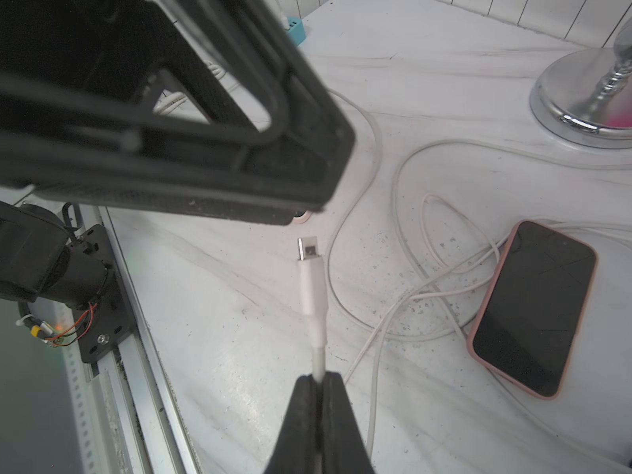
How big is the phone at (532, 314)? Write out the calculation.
Actual span ≈ 15.0 cm
Edge pixels: (507, 379), (565, 234)
Apparent span = √((565 - 507)² + (379 - 234)²) = 156 px
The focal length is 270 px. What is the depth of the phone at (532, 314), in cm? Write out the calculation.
Depth = focal length · actual span / apparent span = 270 · 15.0 / 156 = 26.0 cm
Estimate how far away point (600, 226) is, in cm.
27.5
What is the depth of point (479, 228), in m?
0.303
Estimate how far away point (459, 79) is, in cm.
41.7
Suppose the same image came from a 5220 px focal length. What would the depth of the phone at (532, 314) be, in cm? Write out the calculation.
Depth = focal length · actual span / apparent span = 5220 · 15.0 / 156 = 501.9 cm
